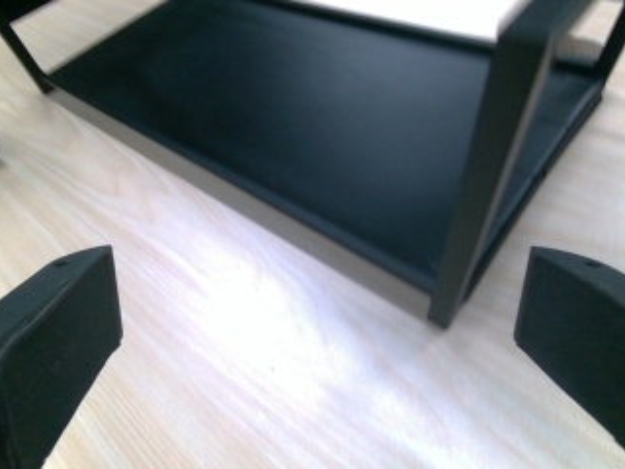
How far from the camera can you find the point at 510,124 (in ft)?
0.357

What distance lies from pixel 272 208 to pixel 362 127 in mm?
81

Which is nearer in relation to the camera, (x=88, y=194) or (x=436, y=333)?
(x=436, y=333)

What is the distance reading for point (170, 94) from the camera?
315 millimetres

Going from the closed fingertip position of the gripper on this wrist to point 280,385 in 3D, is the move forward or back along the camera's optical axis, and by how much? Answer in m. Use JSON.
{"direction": "forward", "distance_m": 0.069}

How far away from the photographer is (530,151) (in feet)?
0.781

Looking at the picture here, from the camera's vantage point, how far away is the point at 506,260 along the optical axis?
20.9 centimetres

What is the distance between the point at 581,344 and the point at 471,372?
0.105 metres

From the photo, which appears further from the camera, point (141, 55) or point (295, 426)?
point (141, 55)

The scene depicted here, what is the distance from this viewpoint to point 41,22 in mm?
446

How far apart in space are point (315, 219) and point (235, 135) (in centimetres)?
9.3

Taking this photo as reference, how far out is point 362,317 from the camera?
0.197 m

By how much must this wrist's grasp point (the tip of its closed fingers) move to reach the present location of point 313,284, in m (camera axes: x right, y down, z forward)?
(0.000, 0.018, 0.099)

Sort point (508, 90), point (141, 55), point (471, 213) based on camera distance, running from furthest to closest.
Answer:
point (141, 55)
point (471, 213)
point (508, 90)

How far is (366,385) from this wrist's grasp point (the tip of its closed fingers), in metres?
0.089

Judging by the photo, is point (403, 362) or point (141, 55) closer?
point (403, 362)

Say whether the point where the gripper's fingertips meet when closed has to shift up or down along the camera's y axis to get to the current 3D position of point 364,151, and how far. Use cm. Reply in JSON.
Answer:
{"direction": "up", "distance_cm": 5.6}

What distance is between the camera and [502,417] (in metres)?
0.168

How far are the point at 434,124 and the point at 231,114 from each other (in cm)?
13.5

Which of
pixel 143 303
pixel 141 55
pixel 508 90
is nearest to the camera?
pixel 508 90

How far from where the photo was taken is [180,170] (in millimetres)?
273

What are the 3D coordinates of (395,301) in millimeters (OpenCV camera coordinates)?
(38, 31, 201)

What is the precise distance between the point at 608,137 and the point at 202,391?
0.256 meters

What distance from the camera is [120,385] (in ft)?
0.616

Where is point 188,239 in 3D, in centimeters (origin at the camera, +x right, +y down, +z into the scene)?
(-7.1, 0.3, 23.7)

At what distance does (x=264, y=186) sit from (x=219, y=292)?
6.9cm

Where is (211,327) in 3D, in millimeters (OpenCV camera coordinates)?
(-49, 45, 202)
